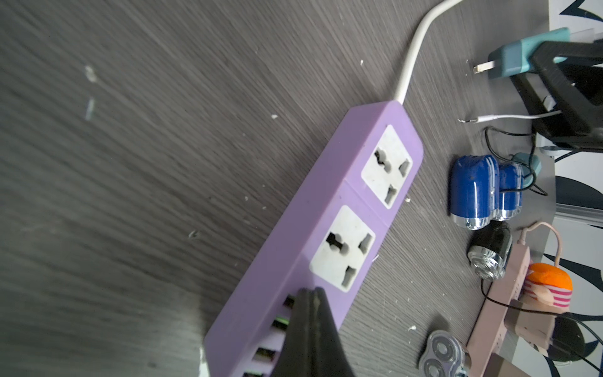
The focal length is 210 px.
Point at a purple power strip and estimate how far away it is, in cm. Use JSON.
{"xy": [326, 202], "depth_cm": 9.3}
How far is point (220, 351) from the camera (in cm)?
8.4
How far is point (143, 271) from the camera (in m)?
0.085
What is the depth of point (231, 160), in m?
0.098
